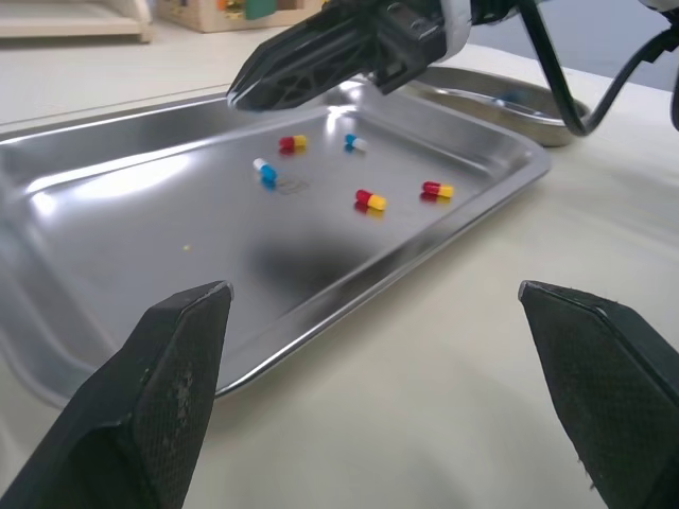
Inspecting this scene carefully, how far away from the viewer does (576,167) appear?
0.995ft

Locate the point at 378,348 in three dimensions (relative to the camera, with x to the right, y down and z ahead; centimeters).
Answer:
(1.2, 3.4, 15.2)

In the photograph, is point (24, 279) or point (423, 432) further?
point (24, 279)

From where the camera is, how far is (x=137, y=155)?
0.845 feet

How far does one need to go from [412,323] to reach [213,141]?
0.663 ft

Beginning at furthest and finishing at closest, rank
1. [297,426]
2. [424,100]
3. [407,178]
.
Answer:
[424,100] → [407,178] → [297,426]

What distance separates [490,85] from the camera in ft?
1.397

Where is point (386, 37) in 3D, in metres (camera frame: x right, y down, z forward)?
(0.019, -0.098, 0.186)

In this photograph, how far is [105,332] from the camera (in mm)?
146

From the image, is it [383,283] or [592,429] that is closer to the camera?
[592,429]

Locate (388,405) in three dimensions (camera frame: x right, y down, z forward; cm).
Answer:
(1.4, 4.8, 13.4)

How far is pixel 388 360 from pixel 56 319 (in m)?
0.116

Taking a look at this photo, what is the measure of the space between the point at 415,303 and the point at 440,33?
125 millimetres

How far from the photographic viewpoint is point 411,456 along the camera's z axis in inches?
4.79

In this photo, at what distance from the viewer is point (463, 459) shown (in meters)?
0.122

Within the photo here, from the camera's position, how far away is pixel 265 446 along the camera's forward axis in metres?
0.118

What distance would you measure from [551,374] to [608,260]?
15.4 centimetres

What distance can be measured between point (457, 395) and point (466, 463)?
0.024 m

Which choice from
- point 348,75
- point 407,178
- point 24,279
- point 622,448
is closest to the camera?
point 622,448

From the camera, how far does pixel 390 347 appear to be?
6.02 inches

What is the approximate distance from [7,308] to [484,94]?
43.0 cm

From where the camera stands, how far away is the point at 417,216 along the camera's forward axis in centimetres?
23.5
